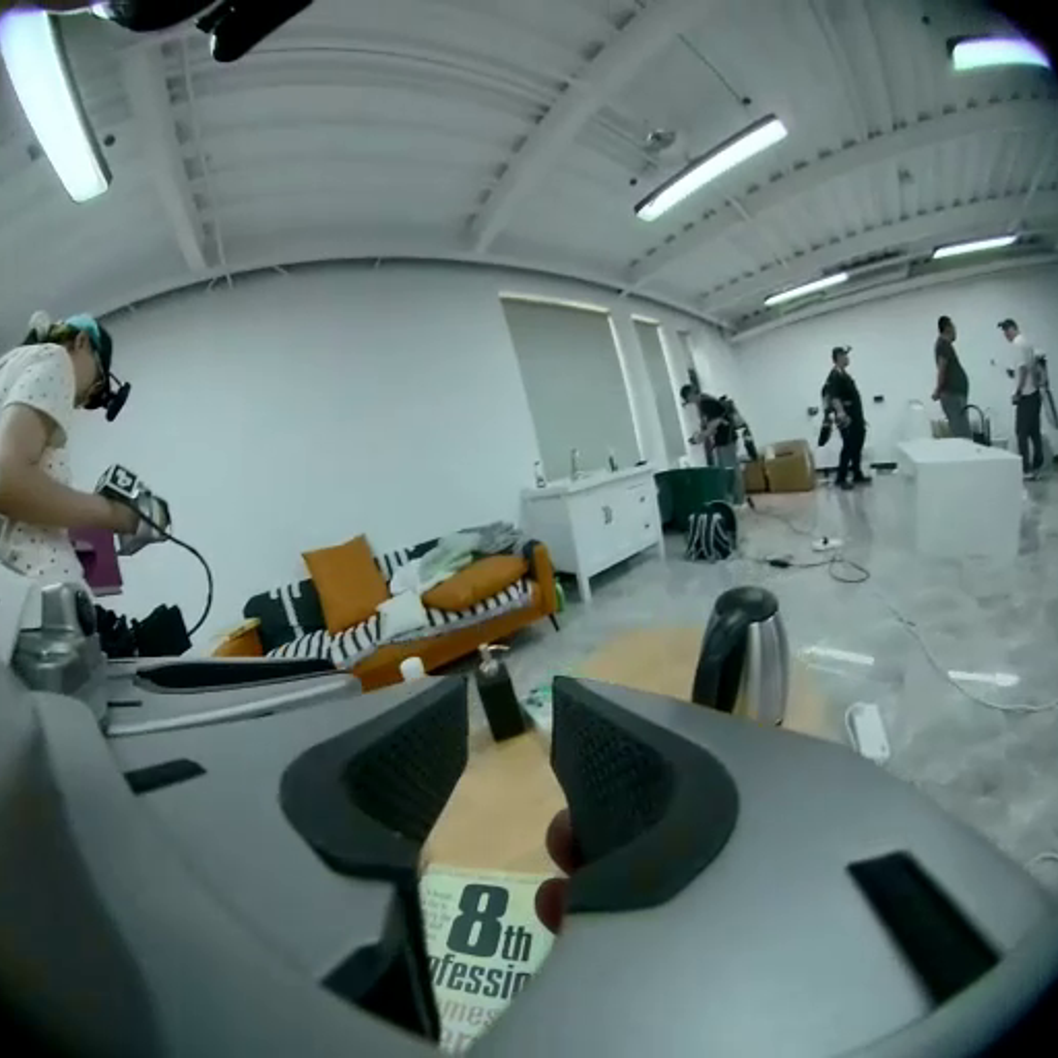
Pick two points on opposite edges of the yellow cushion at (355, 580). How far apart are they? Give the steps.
True size ≈ 34.3 cm
Endpoints: (319, 593), (380, 572)
Size in pixels = √((380 - 319)² + (593 - 572)²) = 65 px
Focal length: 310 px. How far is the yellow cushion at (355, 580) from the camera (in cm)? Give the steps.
Depth = focal length · true size / size in pixels = 310 · 34.3 / 65 = 163.6 cm
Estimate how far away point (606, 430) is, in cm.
286.0
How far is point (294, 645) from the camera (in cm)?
137.8
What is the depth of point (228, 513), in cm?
141.3
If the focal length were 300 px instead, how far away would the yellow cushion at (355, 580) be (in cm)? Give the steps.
Depth = focal length · true size / size in pixels = 300 · 34.3 / 65 = 158.3 cm
